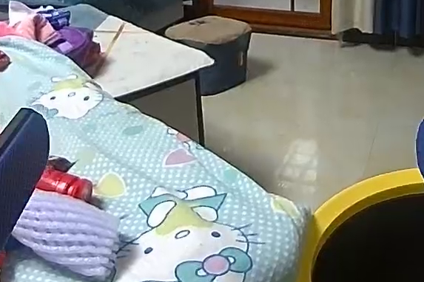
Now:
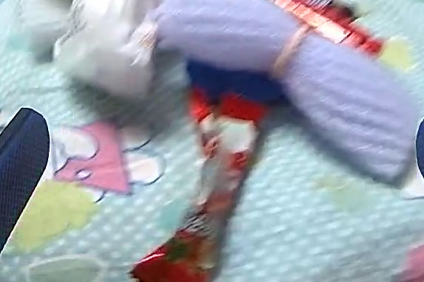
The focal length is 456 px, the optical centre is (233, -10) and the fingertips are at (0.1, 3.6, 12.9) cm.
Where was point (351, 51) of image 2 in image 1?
[57, 194]
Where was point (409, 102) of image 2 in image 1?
[99, 222]
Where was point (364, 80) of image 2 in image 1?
[60, 214]
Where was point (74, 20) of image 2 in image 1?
out of view
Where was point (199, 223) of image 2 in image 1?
out of view
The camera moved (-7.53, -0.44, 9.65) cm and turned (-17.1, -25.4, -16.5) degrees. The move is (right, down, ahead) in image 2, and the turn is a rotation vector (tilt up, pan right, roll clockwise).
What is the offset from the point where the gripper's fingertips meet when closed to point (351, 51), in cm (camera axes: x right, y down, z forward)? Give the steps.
In image 1: (57, 194)
Lens distortion: too large to triangulate
Depth ≈ 22.0 cm
Right of the camera ≈ 5.9 cm
Down from the camera ≈ 3.0 cm
Offset = (right, down, depth) − fingertips = (5.9, 3.0, 22.0) − (0.1, 3.6, 12.9) = (5.8, -0.6, 9.1) cm
Is that point where the fingertips would close? no
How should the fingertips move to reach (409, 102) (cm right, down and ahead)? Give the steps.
In image 1: (99, 222)
Lens distortion: too large to triangulate
Depth ≈ 21.1 cm
Right of the camera ≈ 8.8 cm
Down from the camera ≈ 5.6 cm
Offset = (right, down, depth) − fingertips = (8.8, 5.6, 21.1) − (0.1, 3.6, 12.9) = (8.7, 2.0, 8.2) cm
Is that point where the fingertips would close? no
